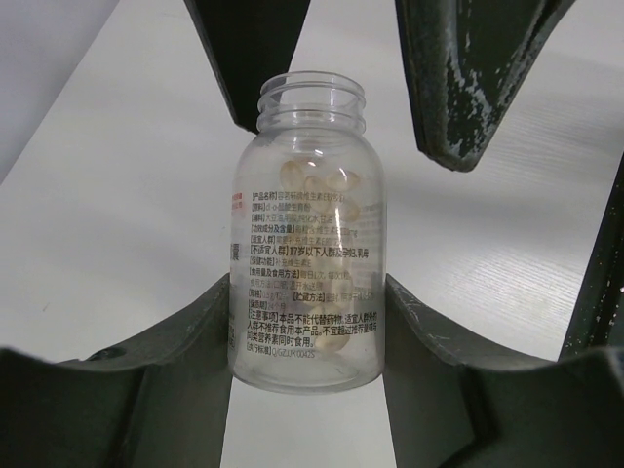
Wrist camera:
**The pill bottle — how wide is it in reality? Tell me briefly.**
The physical width of the pill bottle comes out to 1.8 in.

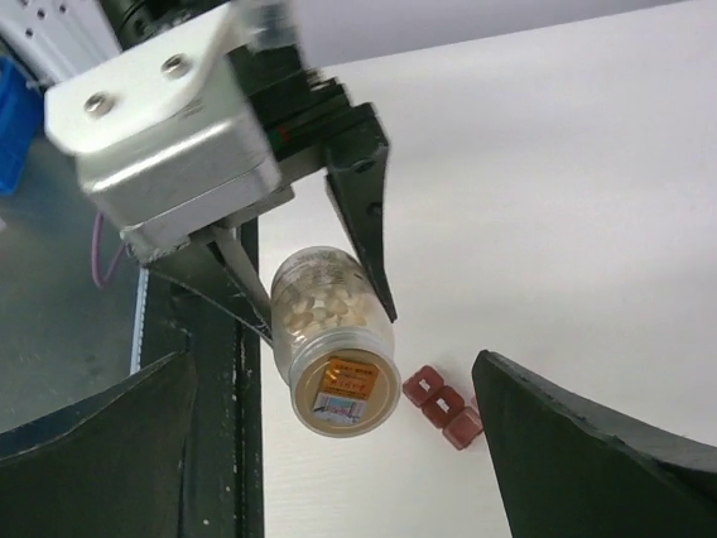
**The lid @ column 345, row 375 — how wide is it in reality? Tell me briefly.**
The physical width of the lid @ column 345, row 375 comes out to 1.5 in.

